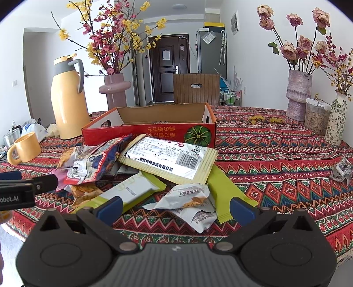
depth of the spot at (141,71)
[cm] Roughly 360 centimeters.
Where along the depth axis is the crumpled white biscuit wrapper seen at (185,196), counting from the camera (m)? The crumpled white biscuit wrapper seen at (185,196) sits about 0.18 meters away.
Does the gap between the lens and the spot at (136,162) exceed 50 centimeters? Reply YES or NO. NO
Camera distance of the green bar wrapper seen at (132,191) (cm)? The camera is 23 centimeters from the green bar wrapper seen at (132,191).
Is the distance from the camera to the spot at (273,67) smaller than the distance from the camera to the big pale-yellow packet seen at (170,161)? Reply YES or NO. NO
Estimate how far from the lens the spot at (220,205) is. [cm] 20 centimeters.
